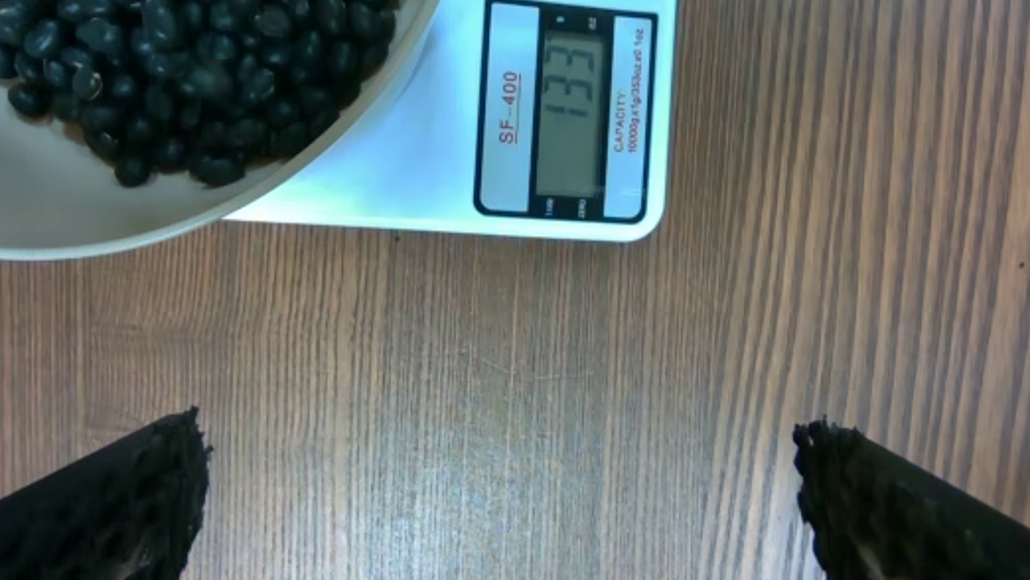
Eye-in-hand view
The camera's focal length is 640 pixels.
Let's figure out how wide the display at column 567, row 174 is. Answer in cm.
That'd be about 1.9 centimetres.
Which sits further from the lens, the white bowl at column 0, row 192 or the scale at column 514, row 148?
It's the scale.
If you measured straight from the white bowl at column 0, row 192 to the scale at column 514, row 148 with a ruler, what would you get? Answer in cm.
approx 13.0 centimetres
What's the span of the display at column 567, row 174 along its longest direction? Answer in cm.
5.1 centimetres.
